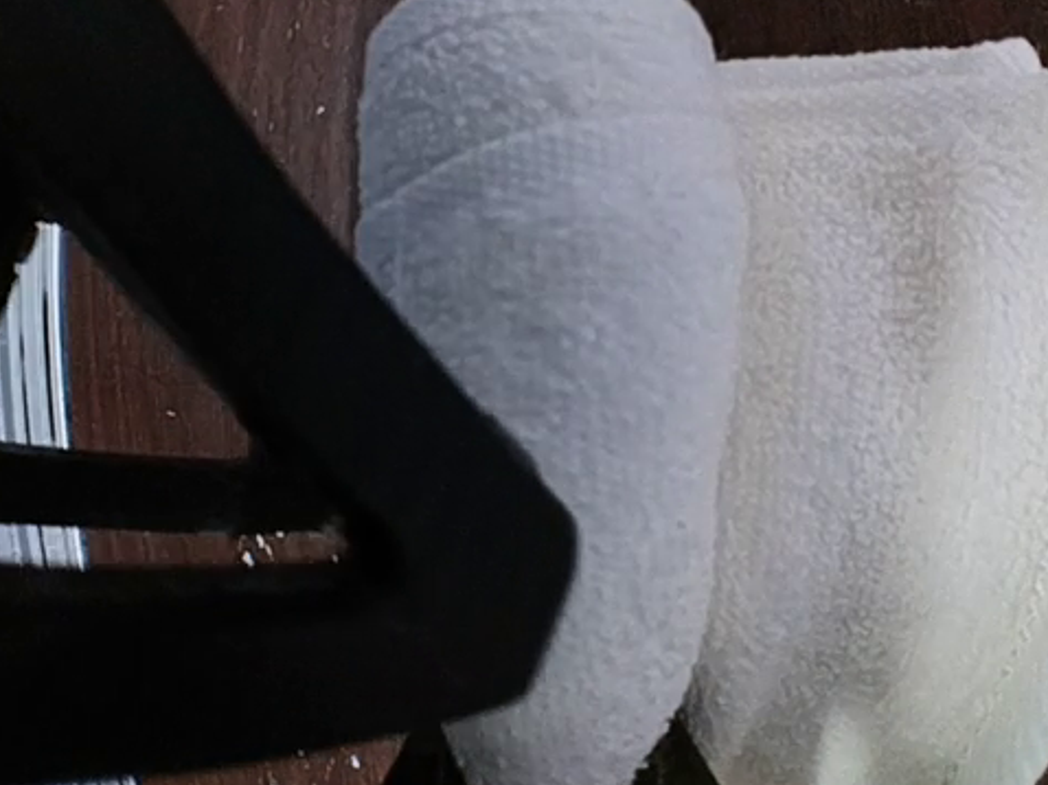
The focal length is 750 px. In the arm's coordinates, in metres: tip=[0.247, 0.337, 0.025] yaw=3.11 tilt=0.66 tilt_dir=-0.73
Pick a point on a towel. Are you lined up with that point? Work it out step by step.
Towel: at (827, 332)
Where the gripper would land if it went straight down: (604, 674)
Offset right in the picture ≈ 0.033 m
Offset up in the picture ≈ 0.053 m
Picture right, in the arm's axes = (cos(yaw), sin(yaw)) = (cos(3.11), sin(3.11)) = (-1.000, 0.032)
Picture up, in the arm's axes = (-sin(yaw), cos(yaw)) = (-0.032, -1.000)
Move = offset right * picture right + offset up * picture up = 0.033 * (-1.000, 0.032) + 0.053 * (-0.032, -1.000) = (-0.035, -0.052) m
Target = tip + move = (0.247, 0.337) + (-0.035, -0.052) = (0.212, 0.285) m
Distance to move = sqrt((-0.035)^2 + (-0.052)^2) = 0.063 m
Lined up (within 0.02 m)? 0.063 >= 0.02, so no
